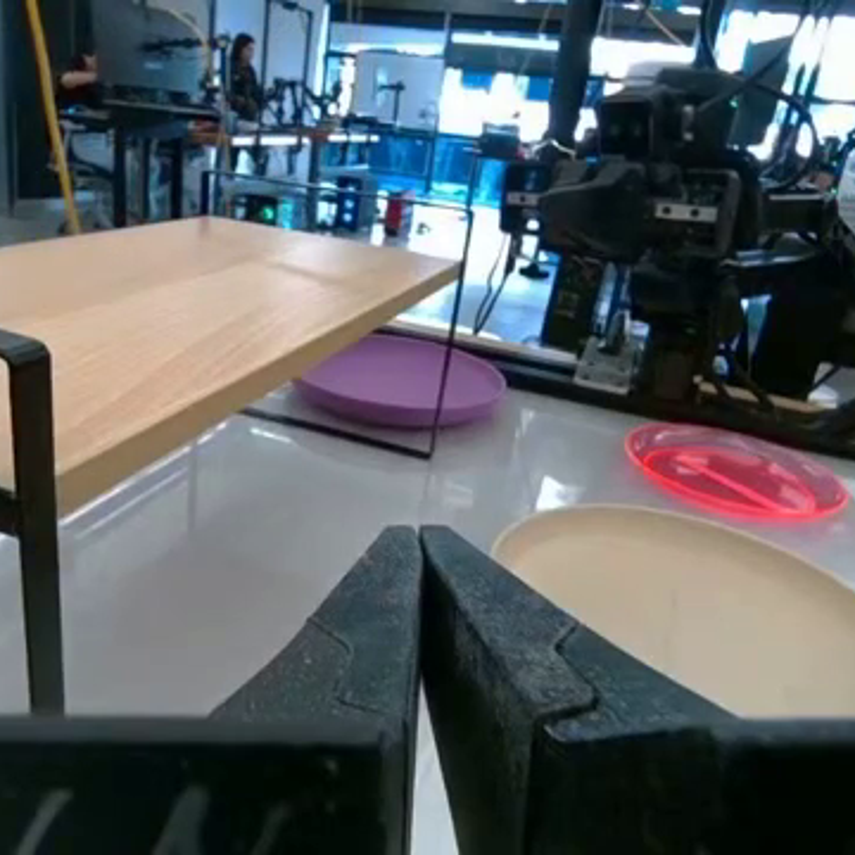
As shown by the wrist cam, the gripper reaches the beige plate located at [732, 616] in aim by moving down.
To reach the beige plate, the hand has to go right.
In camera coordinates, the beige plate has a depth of 0.425 m.
